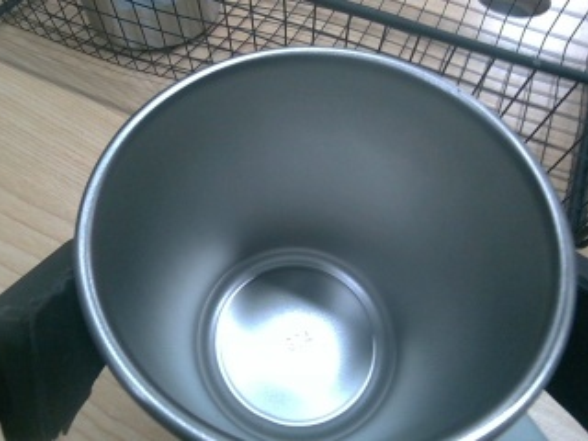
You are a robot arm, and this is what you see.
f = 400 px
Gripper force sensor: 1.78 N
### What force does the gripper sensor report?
The gripper sensor reports 1.78 N.

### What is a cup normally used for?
It is normally used for holding drinks.

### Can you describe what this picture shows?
An empty metal cup is seen from above between dark gripper fingers, with a wire basket and a light wooden surface behind it.

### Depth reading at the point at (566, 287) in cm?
6.4

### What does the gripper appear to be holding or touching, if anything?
It appears to be holding a metal cup between its fingers.

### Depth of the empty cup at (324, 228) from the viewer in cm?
11.0

